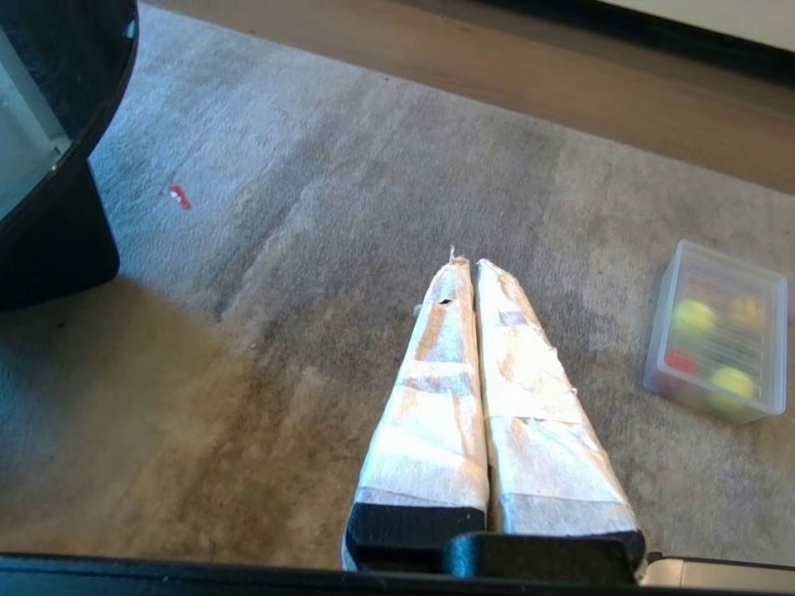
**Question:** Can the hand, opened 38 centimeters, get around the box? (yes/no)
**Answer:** Yes.

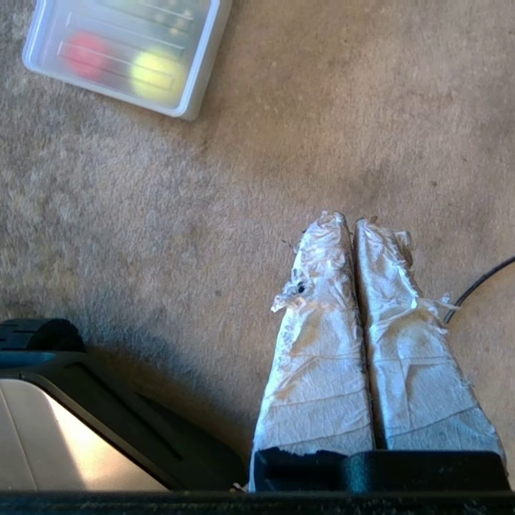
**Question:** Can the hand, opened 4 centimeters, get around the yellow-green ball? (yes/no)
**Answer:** No.

